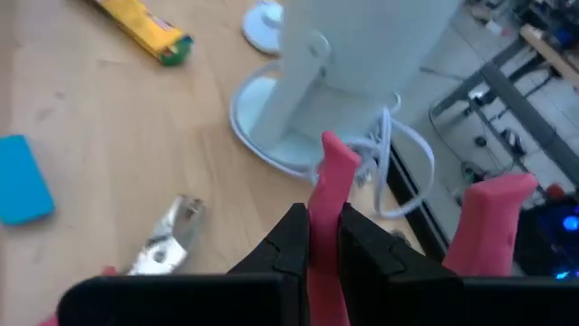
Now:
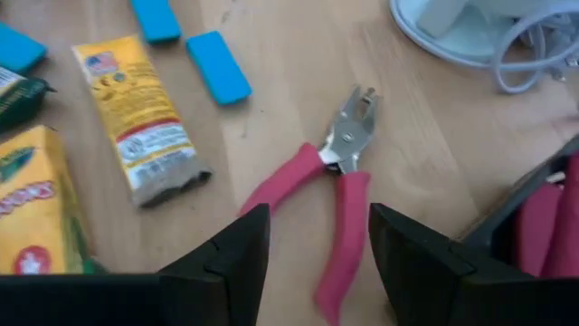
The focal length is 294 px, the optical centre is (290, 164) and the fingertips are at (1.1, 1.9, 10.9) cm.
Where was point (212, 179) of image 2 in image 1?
out of view
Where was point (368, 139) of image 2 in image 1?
[183, 254]
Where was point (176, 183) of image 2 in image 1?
out of view
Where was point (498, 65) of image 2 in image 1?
[312, 176]
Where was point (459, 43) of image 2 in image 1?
[286, 153]
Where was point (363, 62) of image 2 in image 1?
[197, 167]
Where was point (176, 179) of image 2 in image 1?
out of view
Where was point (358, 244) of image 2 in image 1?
out of view
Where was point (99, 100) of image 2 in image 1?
out of view
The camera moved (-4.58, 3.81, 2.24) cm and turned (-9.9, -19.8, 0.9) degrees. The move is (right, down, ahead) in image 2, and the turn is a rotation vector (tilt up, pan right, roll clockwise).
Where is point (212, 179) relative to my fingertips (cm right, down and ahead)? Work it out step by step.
Same point in image 1: out of view, so can't triangulate
Estimated depth ≈ 16.3 cm
Right of the camera = (x - centre x) × depth / focal length = (212 - 290) × 16.3 / 294 = -4.3 cm
Down from the camera = (y - centre y) × depth / focal length = (179 - 164) × 16.3 / 294 = 0.8 cm
Offset = (right, down, depth) - fingertips = (-4.3, 0.8, 16.3) - (1.1, 1.9, 10.9) = (-5.4, -1.1, 5.4) cm
Between the fingers? no
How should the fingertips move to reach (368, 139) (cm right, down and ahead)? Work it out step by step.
Same point in image 1: (183, 254)
Lens distortion: small
With the camera's turn undone = (183, 254) rotated by (9.9, 19.8, -0.9) degrees = (292, 197)
Shift in x = 292 - 368 = -76 px
Pixels from centre = 292 - 290 = 2 px
Depth = (focal length × move right - pixels from centre × move ahead) / shift = (294 × (-4.58) - 2 × 2.24) / (-76) = (-1346.52 - 4.48) / (-76) = -1351 / (-76) = 17.8 cm
Right of the camera = (x - centre x) × depth / focal length = (368 - 290) × 17.8 / 294 = 4.7 cm
Down from the camera = (y - centre y) × depth / focal length = (139 - 164) × 17.8 / 294 = -1.5 cm
Offset = (right, down, depth) - fingertips = (4.7, -1.5, 17.8) - (1.1, 1.9, 10.9) = (3.6, -3.4, 6.9) cm
Between the fingers? no
